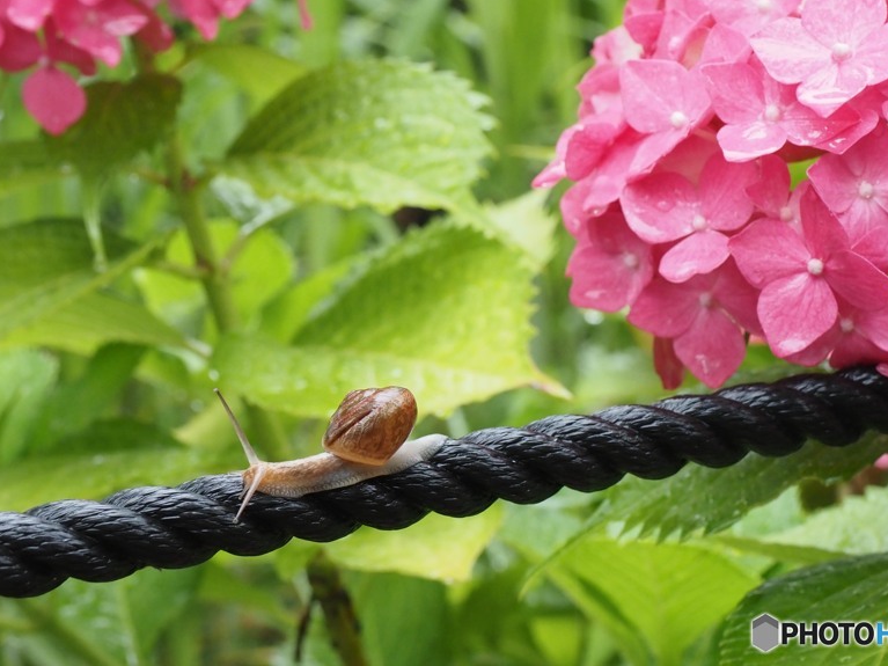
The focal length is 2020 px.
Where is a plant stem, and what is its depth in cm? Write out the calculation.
Position in the image: (193, 213)
Opposite edges: (139, 39), (228, 329)
Span in pixels = √((228 - 139)² + (329 - 39)²) = 303 px
Physical span ≈ 8.4 cm
Depth = focal length × physical span / span in pixels = 2020 × 8.4 / 303 = 56.0 cm
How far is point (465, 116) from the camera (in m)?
0.52
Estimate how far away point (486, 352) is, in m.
0.51
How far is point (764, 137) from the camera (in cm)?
39.9
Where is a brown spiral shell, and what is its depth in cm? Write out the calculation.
Position in the image: (371, 424)
Opposite edges: (328, 451), (413, 399)
Span in pixels = √((413 - 328)² + (451 - 399)²) = 100 px
Physical span ≈ 1.9 cm
Depth = focal length × physical span / span in pixels = 2020 × 1.9 / 100 = 38.4 cm
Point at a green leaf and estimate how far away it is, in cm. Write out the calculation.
Position in the image: (403, 330)
Opposite edges: (220, 380), (530, 292)
Span in pixels = √((530 - 220)² + (380 - 292)²) = 322 px
Physical span ≈ 8.5 cm
Depth = focal length × physical span / span in pixels = 2020 × 8.5 / 322 = 53.3 cm
